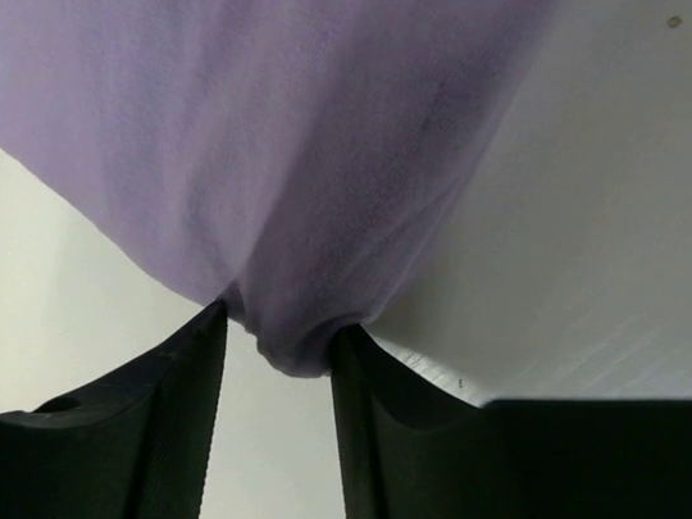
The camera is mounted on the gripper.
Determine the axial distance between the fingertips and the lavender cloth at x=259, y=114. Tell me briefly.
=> Something like 28 mm.
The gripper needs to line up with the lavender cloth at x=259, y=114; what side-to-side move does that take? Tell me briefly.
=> 4 mm to the left to line up with the lavender cloth at x=259, y=114.
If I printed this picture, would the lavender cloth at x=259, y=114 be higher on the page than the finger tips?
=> Yes.
